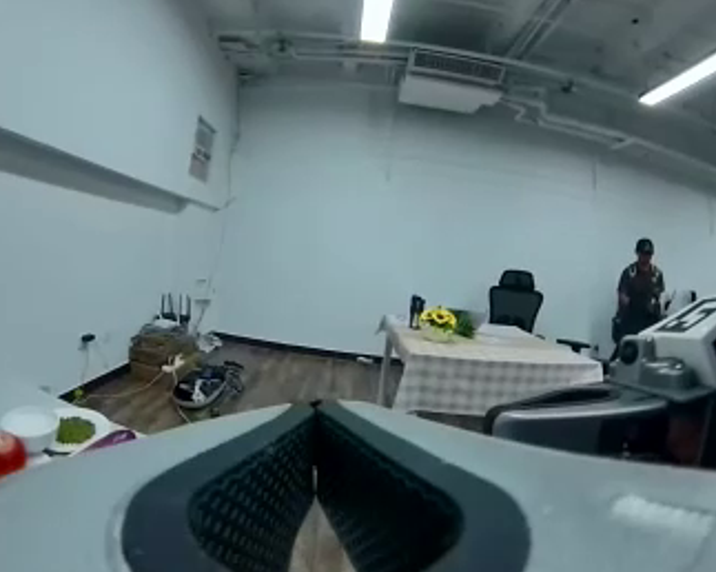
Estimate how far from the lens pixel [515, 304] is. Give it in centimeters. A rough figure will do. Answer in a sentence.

Relative to the camera, pixel [515, 304] sits at a depth of 315 centimeters.

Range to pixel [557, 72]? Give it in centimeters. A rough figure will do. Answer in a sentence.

Pixel [557, 72] sits 234 centimeters from the camera.

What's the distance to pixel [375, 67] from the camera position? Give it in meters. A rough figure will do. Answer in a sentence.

The camera is separated from pixel [375, 67] by 3.25 meters.

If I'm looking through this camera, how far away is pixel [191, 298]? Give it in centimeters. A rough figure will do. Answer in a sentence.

The camera sees pixel [191, 298] at a depth of 309 centimeters.

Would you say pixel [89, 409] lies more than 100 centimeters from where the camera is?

yes

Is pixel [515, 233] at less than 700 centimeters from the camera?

yes

